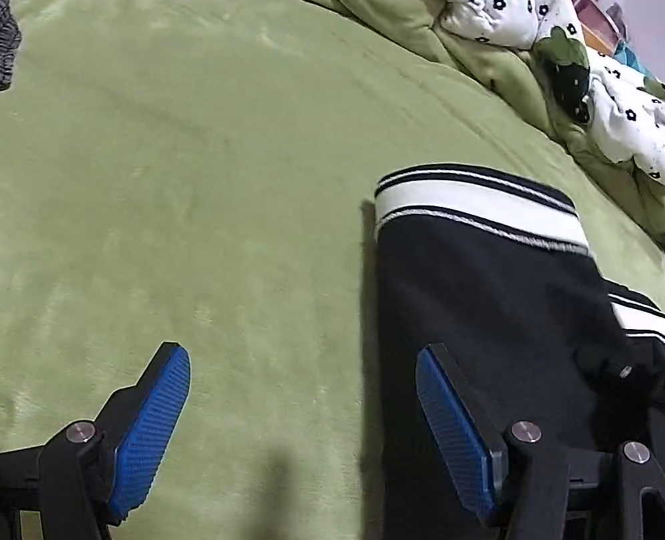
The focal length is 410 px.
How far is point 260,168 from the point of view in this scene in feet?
0.995

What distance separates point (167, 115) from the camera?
0.298 m

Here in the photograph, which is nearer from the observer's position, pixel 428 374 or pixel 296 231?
pixel 428 374

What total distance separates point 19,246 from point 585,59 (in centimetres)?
93.1

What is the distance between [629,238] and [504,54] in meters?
0.427

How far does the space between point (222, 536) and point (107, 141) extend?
261mm

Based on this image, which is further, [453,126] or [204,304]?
[453,126]

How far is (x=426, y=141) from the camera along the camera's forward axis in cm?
45.5

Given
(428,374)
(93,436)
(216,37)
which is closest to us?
(93,436)

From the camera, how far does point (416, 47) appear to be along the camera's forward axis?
672 mm

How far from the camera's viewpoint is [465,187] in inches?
11.62

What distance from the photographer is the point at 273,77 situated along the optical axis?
40.4cm

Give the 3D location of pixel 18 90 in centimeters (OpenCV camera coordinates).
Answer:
(-25.9, -14.6, 24.3)

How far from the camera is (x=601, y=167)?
71.6 cm

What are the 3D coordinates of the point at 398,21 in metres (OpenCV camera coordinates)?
(0.128, -0.448, 0.643)

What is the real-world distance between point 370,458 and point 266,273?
0.123 metres

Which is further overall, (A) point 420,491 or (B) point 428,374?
(A) point 420,491

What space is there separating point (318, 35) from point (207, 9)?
0.169m

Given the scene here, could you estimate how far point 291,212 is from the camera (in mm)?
287

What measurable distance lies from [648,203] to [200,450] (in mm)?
958

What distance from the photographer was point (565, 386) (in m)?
0.207

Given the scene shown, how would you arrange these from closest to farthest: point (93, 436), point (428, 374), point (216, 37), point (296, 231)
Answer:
point (93, 436) → point (428, 374) → point (296, 231) → point (216, 37)

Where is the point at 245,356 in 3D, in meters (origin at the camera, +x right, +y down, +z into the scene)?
(-0.044, 0.045, 0.206)
